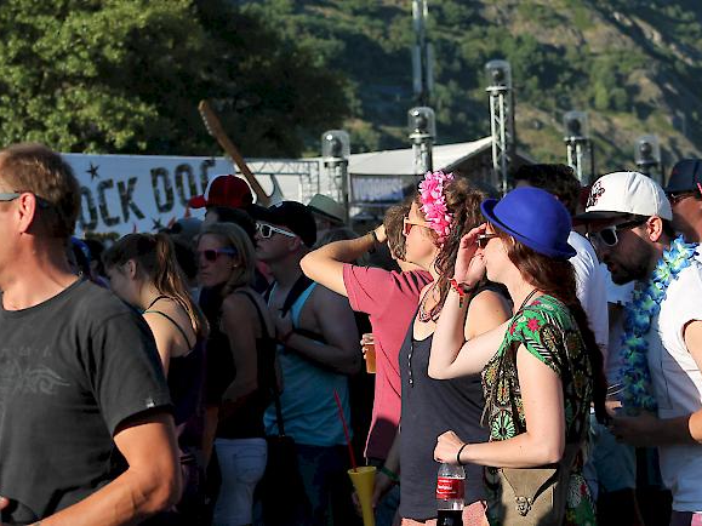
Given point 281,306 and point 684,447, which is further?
point 281,306

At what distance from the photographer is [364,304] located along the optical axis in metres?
4.60

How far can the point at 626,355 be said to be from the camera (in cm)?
401

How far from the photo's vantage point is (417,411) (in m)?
3.99

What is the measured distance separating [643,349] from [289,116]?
3223 centimetres

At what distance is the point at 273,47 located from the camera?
1463 inches

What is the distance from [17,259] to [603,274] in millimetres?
2498

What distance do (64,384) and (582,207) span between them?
330 cm

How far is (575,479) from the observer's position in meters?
3.35

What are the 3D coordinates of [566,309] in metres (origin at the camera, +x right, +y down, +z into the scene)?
(0.53, 0.12, 3.28)

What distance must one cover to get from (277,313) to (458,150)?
32748 mm

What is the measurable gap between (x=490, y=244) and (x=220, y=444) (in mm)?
2125

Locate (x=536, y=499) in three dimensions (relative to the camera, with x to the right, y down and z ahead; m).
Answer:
(0.46, 0.58, 3.26)

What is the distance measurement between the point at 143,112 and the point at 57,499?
25944 mm

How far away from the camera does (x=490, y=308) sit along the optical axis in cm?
385

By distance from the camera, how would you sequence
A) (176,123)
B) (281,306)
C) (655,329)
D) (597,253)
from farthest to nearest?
(176,123)
(281,306)
(597,253)
(655,329)

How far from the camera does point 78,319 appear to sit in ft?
8.90

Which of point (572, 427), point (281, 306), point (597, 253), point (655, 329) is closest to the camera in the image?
point (572, 427)

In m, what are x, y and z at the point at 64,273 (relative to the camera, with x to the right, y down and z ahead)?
(-0.61, 0.02, 2.81)

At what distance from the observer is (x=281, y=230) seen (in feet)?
19.1

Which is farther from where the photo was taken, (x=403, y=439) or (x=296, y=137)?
(x=296, y=137)

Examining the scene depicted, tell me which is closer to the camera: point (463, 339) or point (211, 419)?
point (463, 339)

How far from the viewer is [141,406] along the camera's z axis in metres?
2.65
